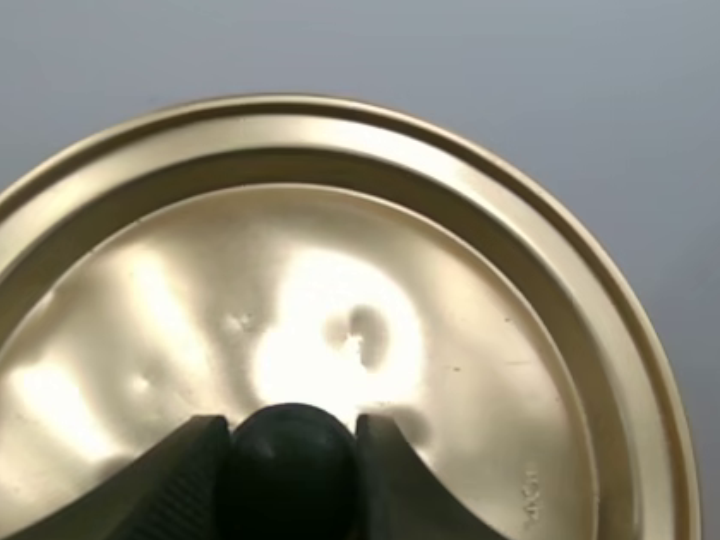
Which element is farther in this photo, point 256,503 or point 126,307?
point 126,307

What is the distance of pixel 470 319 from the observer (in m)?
0.148

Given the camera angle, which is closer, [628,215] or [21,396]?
[21,396]

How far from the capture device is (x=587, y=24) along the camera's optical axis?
16.13 inches

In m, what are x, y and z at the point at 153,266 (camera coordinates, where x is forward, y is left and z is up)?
(0.141, 0.043, 0.001)

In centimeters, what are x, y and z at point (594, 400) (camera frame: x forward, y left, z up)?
(14.6, -5.2, -2.9)

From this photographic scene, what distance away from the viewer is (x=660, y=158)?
45.9cm

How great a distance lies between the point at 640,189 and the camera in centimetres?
46.2

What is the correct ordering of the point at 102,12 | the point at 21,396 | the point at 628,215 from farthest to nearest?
the point at 628,215, the point at 102,12, the point at 21,396

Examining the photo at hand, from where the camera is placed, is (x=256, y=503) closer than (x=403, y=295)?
Yes

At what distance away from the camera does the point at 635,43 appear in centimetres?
42.4

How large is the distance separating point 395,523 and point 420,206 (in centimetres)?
8.4

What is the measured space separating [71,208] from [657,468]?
13.5cm

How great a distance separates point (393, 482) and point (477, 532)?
18mm

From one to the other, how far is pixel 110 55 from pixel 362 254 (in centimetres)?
25.0

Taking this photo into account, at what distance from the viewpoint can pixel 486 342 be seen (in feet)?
0.482

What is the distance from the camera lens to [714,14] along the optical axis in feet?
1.429

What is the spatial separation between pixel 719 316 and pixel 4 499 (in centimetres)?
53.0

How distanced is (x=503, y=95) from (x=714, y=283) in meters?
0.244

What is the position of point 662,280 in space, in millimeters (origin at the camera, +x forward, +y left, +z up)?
(495, -226, -8)

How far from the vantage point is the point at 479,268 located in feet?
0.492

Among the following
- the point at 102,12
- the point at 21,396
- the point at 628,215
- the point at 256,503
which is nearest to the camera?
the point at 256,503

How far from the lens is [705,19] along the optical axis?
1.424 feet
